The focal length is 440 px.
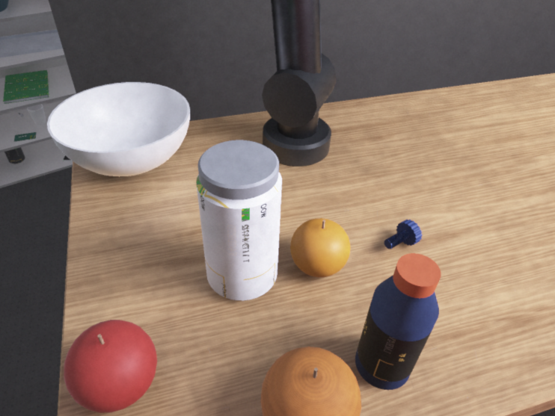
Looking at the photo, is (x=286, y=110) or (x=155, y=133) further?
(x=155, y=133)

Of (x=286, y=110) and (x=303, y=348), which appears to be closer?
(x=303, y=348)

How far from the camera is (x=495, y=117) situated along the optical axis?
72.7cm

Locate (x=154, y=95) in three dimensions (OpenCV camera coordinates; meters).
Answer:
(-0.180, -0.164, 0.635)

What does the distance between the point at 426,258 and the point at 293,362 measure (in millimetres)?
122

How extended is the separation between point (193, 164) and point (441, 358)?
0.39m

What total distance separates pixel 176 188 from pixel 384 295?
0.33 metres

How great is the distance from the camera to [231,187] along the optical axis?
0.34 metres

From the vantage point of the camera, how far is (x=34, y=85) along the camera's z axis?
1.85 m

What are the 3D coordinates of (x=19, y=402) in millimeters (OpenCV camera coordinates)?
(-724, 548, 1219)

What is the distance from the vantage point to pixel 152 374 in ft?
1.14

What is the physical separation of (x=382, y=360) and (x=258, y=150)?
0.20m

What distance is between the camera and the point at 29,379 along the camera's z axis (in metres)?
1.27

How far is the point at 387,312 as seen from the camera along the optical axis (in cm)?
32.0

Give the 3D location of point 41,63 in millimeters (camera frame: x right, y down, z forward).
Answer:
(-1081, -661, 1979)

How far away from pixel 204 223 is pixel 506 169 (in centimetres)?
45.8

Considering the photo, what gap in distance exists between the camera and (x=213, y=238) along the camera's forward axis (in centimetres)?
38.3

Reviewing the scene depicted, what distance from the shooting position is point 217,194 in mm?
349

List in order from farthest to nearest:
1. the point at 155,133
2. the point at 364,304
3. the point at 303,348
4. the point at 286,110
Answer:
the point at 155,133
the point at 286,110
the point at 364,304
the point at 303,348

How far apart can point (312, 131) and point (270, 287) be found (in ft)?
0.81

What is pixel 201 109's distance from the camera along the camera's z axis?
907 millimetres

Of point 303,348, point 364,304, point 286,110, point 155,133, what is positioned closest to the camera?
point 303,348
